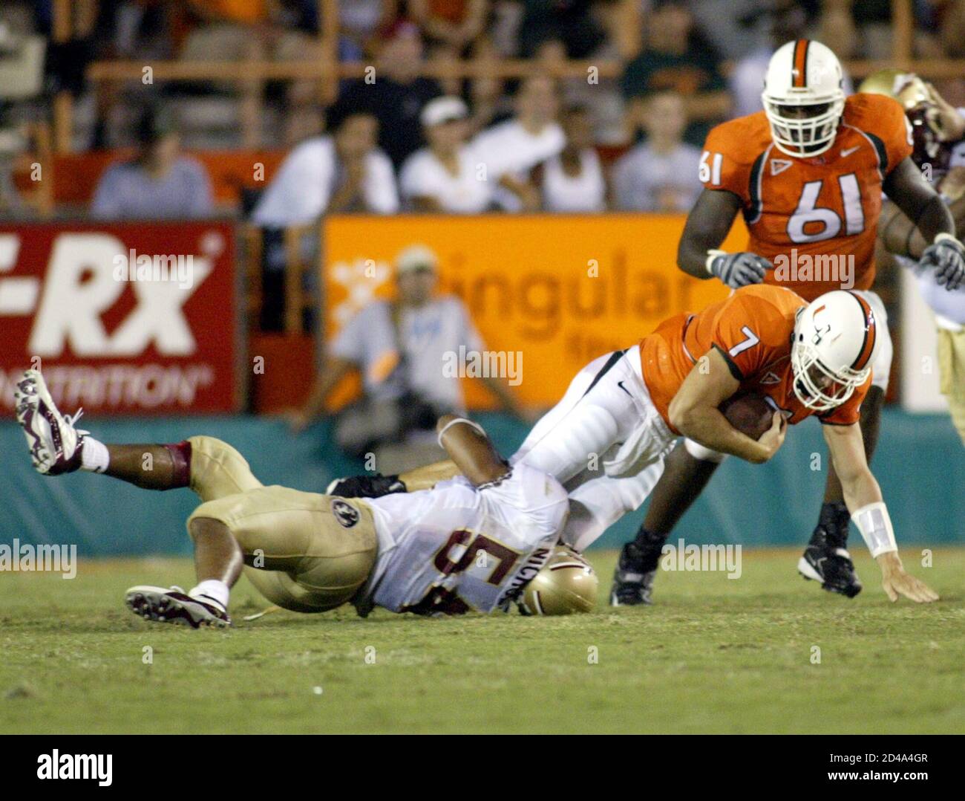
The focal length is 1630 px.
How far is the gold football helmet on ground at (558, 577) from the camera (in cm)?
627.0
